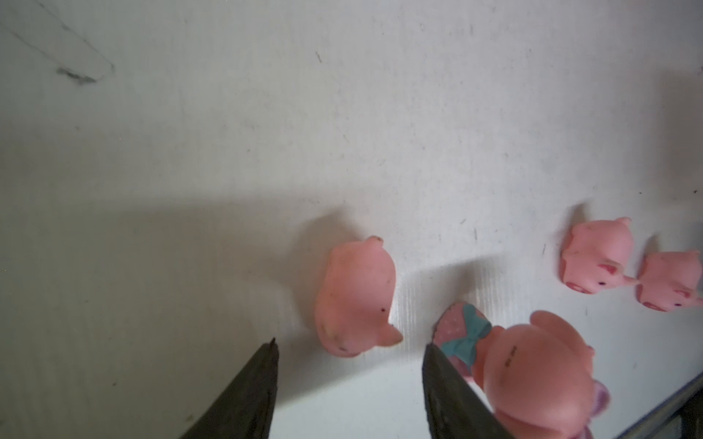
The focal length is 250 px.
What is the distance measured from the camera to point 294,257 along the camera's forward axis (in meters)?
0.106

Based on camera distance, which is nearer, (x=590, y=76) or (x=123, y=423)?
(x=123, y=423)

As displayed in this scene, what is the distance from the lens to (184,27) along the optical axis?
0.089 metres

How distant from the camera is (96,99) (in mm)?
81

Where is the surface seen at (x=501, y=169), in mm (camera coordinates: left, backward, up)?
(-88, -143, 27)

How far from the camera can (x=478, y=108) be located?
135 mm

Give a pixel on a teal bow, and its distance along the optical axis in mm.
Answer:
(466,340), 122 mm

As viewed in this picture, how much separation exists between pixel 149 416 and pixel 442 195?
152 mm

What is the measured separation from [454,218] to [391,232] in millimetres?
39

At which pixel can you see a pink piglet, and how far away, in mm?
[355, 296], 91 mm

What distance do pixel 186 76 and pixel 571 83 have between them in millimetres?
221

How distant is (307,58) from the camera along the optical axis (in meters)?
0.103

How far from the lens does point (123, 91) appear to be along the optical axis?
8.4 centimetres

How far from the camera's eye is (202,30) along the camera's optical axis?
0.296 feet

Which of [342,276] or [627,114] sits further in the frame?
[627,114]

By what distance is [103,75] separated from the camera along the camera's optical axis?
0.268 feet

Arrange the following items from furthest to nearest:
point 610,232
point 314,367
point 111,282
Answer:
1. point 610,232
2. point 314,367
3. point 111,282

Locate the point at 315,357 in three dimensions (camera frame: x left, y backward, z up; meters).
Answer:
(0.016, -0.112, -0.059)
